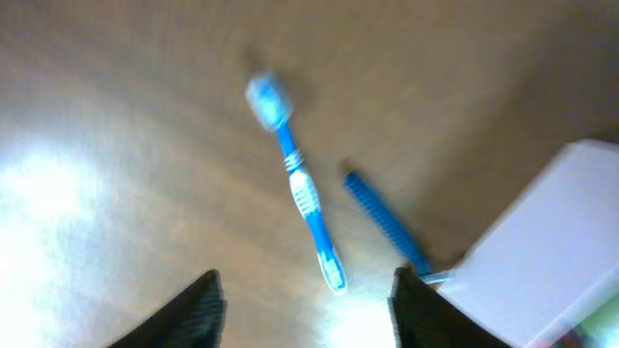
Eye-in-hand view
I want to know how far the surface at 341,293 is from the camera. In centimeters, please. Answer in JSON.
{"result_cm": 27.7}
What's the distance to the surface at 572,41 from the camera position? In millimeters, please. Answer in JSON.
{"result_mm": 219}
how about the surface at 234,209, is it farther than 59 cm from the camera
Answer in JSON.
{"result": false}
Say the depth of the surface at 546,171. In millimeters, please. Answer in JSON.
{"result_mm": 236}
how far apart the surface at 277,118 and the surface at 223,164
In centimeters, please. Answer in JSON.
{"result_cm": 6.0}
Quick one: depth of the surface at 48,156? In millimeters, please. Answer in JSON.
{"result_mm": 250}
